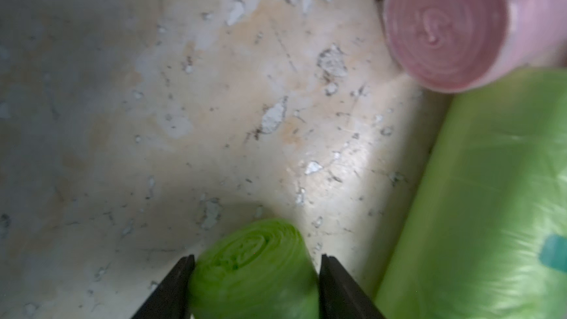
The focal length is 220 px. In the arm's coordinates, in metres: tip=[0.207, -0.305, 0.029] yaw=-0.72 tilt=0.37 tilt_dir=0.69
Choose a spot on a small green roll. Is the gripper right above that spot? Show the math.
Small green roll: at (253, 288)
Going straight down, the gripper lands at: (261, 267)
Gap right in the image: about -0.005 m
Gap up in the image: about 0.007 m (as if seen from straight overhead; perspective puts the point's pixel below the landing spot)
Image right, in the arm's axes = (cos(yaw), sin(yaw)) = (cos(-0.72), sin(-0.72)) = (0.752, -0.659)
Image up, in the arm's axes = (-sin(yaw), cos(yaw)) = (0.659, 0.752)
Move = gap right * image right + gap up * image up = -0.005 * (0.752, -0.659) + 0.007 * (0.659, 0.752) = (0.001, 0.009) m
New position = tip + move = (0.207, -0.305) + (0.001, 0.009) = (0.208, -0.296) m
Length of the move = sqrt(0.001^2 + 0.009^2) = 0.009 m
Lined up (within 0.02 m)? 0.009 < 0.02, so yes
